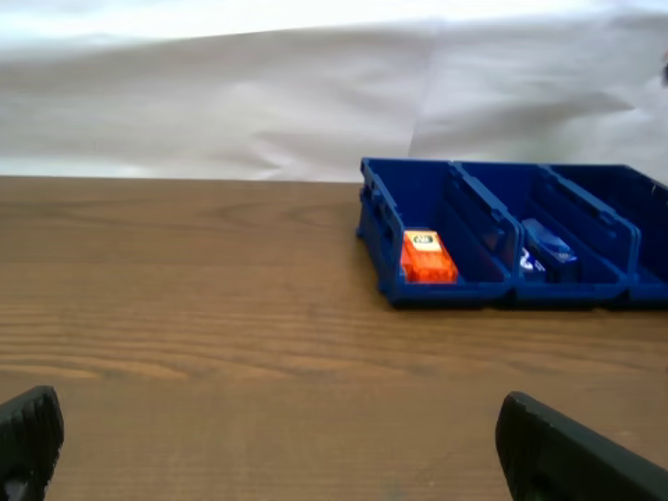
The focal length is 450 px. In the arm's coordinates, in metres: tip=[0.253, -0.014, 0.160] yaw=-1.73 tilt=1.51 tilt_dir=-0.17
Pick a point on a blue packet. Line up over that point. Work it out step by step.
Blue packet: pixel (544, 244)
Spot straight below the gripper: below the image
Gap right in the image ~ 0.246 m
Gap up in the image ~ 0.317 m
Image right, in the arm's axes = (cos(yaw), sin(yaw)) = (cos(-1.73), sin(-1.73)) = (-0.159, -0.987)
Image up, in the arm's axes = (-sin(yaw), cos(yaw)) = (0.987, -0.159)
Move = gap right * image right + gap up * image up = 0.246 * (-0.159, -0.987) + 0.317 * (0.987, -0.159) = (0.274, -0.293) m
Target = tip + move = (0.253, -0.014) + (0.274, -0.293) = (0.527, -0.307) m
Length of the move = sqrt(0.274**2 + (-0.293)**2) = 0.401 m
Lined up before the move (within 0.02 m)? 0.401 >= 0.02, so no
